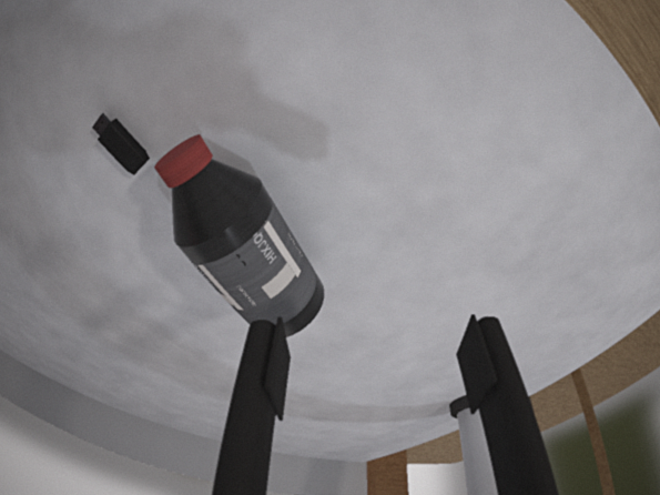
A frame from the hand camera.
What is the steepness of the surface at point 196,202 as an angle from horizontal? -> 38 deg
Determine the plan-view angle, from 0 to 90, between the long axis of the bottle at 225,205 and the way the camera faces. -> 24 deg
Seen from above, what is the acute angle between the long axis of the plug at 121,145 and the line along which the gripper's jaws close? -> 59 deg
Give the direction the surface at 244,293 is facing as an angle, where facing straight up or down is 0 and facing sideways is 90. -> 5 deg
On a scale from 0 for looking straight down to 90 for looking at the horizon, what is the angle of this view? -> 43 deg
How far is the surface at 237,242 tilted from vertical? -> 55 deg
